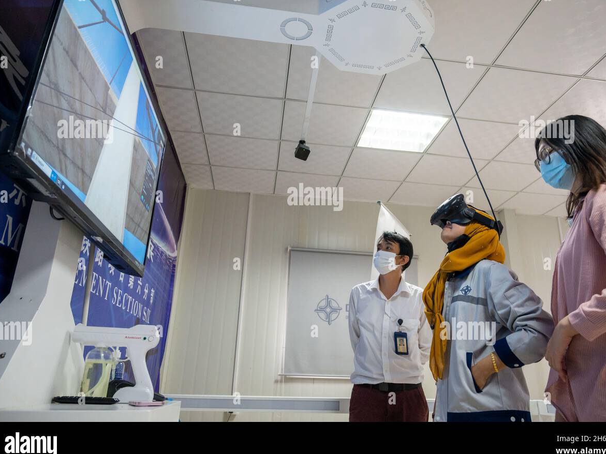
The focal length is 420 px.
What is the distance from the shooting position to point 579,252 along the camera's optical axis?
1.18m

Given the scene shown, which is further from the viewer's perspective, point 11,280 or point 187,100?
point 187,100

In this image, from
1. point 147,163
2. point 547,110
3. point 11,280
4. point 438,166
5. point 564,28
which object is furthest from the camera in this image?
point 438,166

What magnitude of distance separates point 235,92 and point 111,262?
6.34ft

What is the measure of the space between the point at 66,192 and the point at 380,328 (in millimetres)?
2116

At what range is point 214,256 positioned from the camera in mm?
4617

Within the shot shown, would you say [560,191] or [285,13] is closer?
[285,13]

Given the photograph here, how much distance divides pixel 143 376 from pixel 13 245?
566mm

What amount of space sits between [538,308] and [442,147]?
2.74 metres

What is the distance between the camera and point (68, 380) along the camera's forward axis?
137 cm

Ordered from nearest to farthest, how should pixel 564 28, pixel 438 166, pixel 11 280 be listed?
pixel 11 280 < pixel 564 28 < pixel 438 166

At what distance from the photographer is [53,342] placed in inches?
49.7

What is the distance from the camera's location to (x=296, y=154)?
355 cm

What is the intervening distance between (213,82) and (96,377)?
7.21ft

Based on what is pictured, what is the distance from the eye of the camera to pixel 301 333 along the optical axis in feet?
14.5

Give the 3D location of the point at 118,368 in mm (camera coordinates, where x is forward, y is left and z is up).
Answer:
(1637, 706, -543)

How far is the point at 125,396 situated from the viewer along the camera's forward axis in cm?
131

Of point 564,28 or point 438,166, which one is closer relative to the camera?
point 564,28

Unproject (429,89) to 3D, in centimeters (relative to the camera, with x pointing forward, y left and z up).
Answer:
(308, -94, 103)

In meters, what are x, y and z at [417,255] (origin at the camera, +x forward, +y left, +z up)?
(4.90, -1.35, -0.33)

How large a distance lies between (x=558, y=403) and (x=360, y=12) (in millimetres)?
1851

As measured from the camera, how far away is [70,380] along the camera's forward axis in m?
1.38

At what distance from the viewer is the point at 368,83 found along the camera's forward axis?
305 centimetres
